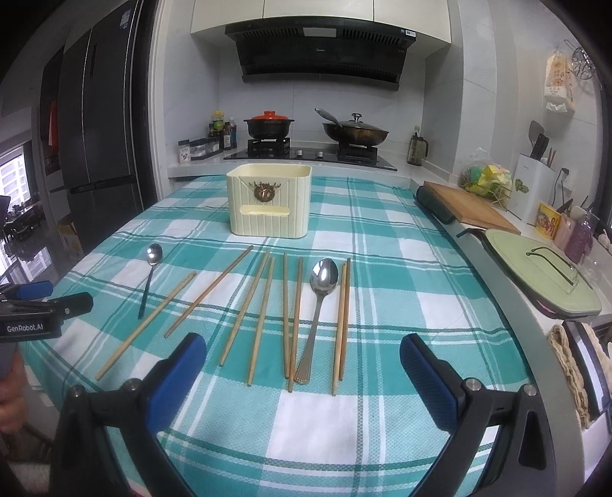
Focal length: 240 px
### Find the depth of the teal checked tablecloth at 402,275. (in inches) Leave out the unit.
14.3

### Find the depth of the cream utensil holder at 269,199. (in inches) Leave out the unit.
16.0

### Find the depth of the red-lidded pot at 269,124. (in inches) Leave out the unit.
36.4

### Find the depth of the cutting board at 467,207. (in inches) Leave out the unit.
18.8

